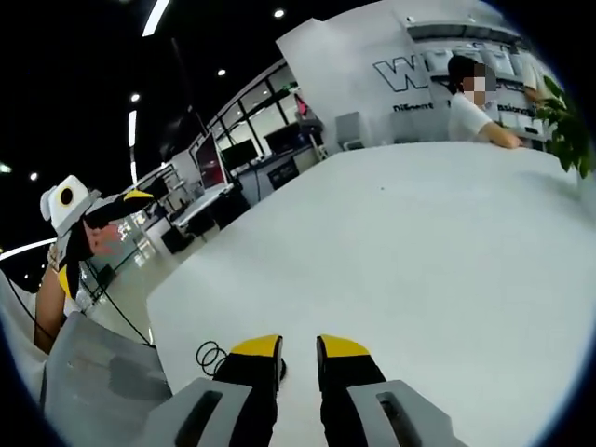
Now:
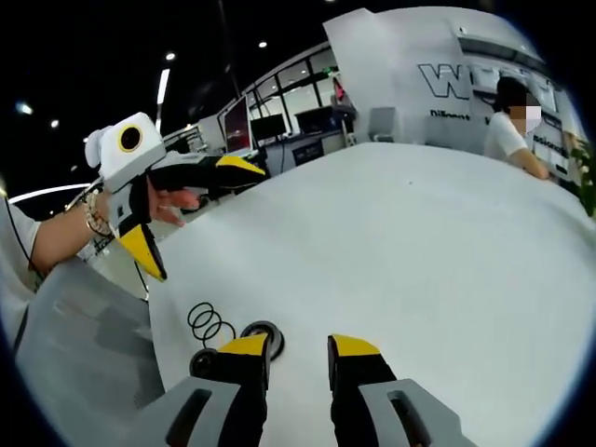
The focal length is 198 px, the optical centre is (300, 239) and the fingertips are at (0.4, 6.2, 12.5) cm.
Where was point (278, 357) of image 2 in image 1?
[281, 381]
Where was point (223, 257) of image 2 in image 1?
[218, 294]
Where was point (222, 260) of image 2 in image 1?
[217, 297]
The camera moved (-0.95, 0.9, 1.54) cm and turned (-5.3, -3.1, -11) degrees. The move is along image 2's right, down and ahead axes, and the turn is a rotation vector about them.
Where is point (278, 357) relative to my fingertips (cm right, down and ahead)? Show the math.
Match in image 1: (281, 381)
Lens distortion: too large to triangulate
Depth ≈ 15.8 cm
Right of the camera ≈ -2.0 cm
Down from the camera ≈ 11.0 cm
From the fingertips = (right, down, depth) - fingertips = (-2.0, 11.0, 15.8) - (0.4, 6.2, 12.5) = (-2.4, 4.8, 3.3) cm
Is that point where the fingertips would close? no
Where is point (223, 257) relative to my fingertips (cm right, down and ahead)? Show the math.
Match in image 1: (218, 294)
Lens distortion: small
Corrected for the turn = (218, 294) rotated by (5.3, 3.1, 11) degrees = (225, 259)
Shift in x = 225 - 223 = 2 px, too small to triangulate
Depth ≈ 32.6 cm
Right of the camera ≈ -13.5 cm
Down from the camera ≈ 3.2 cm
From the fingertips = (right, down, depth) - fingertips = (-13.5, 3.2, 32.6) - (0.4, 6.2, 12.5) = (-13.9, -3.0, 20.1) cm
Is that point where the fingertips would close? no
